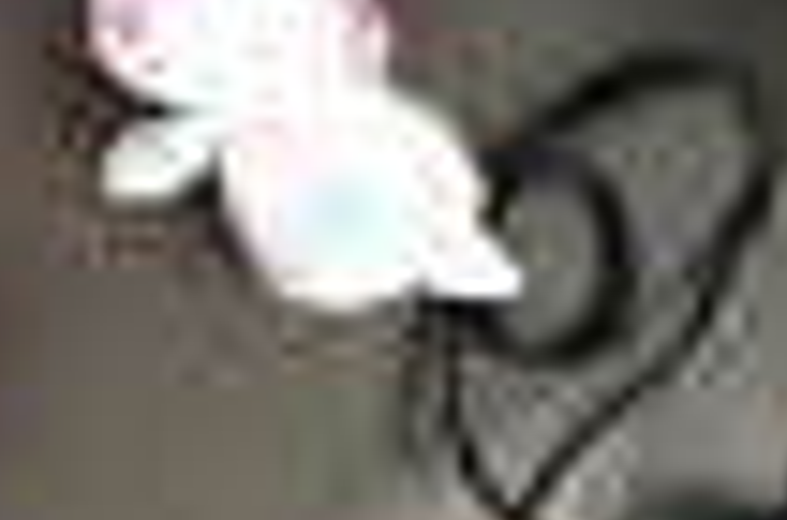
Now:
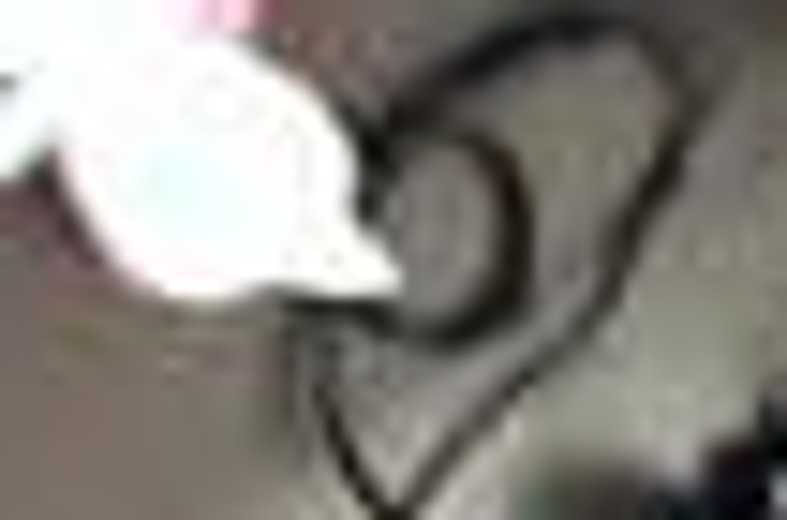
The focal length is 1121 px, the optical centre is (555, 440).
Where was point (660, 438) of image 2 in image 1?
[752, 456]
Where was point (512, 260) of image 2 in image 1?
[614, 285]
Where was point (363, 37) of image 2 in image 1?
[482, 78]
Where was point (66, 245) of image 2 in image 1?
[221, 254]
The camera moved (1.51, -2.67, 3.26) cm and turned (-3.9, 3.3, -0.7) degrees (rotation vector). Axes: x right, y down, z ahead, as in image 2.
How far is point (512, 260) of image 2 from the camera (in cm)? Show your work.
In image 1: (614, 285)
Lens distortion: small
With the camera's turn undone = (614, 285) rotated by (3.9, -3.3, 0.7) degrees = (552, 207)
Shift in y = 207 - 260 = -53 px
Pixels from centre = 207 - 440 = -233 px
Depth = (focal length * move down - pixels from centre * move ahead) / shift = (1121 * (-2.67) - (-233) * 3.26) / (-53) = (-2993.07 - (-759.58)) / (-53) = -2233.49 / (-53) = 42.1 cm
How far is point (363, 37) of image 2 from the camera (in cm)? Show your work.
In image 1: (482, 78)
Lens distortion: too large to triangulate
Depth ≈ 36.8 cm
